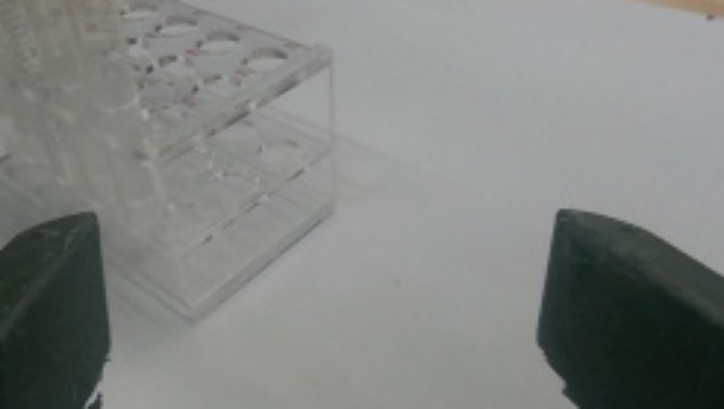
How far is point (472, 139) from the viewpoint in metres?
0.312

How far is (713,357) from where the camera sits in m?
0.073

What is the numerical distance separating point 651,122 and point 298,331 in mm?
206

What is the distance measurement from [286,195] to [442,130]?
0.296 ft

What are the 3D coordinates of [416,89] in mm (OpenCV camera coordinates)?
(27, -59, 346)

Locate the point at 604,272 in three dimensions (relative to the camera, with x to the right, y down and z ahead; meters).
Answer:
(0.033, 0.009, 0.091)

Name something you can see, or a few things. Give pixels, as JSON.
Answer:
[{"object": "clear rack", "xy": [225, 157]}]

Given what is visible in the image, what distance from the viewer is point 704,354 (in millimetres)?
74

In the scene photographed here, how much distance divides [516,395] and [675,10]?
30.6cm

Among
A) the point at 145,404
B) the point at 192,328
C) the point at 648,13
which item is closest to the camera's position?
the point at 145,404

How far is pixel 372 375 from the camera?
20.7cm

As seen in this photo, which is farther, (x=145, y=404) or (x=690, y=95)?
(x=690, y=95)

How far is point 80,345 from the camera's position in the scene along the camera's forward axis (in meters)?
0.084

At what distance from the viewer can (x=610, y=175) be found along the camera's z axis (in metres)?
0.293

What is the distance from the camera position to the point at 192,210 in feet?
0.754

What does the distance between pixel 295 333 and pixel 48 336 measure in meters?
0.149

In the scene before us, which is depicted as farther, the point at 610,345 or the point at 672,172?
the point at 672,172

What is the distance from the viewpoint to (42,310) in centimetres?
7.3
